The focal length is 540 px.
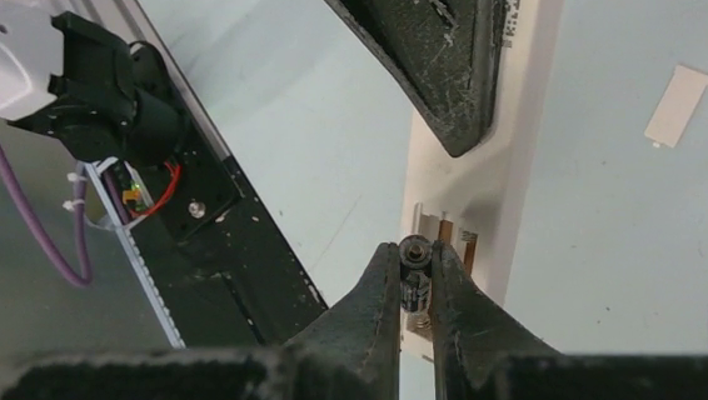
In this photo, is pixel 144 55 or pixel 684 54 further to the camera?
pixel 144 55

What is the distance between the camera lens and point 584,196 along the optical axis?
382mm

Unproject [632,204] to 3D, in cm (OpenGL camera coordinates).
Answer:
(20.2, -0.3, -36.9)

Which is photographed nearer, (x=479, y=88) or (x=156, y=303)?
(x=479, y=88)

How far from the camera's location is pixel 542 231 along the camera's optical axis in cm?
38.8

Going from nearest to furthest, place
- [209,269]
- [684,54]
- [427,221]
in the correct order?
[427,221] < [684,54] < [209,269]

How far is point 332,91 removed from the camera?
47.8cm

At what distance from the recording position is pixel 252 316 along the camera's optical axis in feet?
1.498

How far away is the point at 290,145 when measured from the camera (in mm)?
481

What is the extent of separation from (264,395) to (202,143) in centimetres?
49.2

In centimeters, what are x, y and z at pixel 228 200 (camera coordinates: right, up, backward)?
(-10.7, 0.0, -48.2)

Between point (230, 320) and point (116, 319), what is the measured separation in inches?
4.52

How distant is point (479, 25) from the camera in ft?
0.430

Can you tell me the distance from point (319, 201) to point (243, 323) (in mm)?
116

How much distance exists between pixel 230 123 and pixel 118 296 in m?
0.184

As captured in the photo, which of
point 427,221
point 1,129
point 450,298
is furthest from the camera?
point 1,129

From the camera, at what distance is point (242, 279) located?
0.467m

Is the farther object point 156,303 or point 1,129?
point 1,129

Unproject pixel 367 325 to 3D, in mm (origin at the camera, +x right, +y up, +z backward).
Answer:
(2, -21, -89)

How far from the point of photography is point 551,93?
407mm

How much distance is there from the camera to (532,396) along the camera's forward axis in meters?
0.032

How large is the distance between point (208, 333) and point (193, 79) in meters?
0.240

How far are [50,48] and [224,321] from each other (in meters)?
0.237
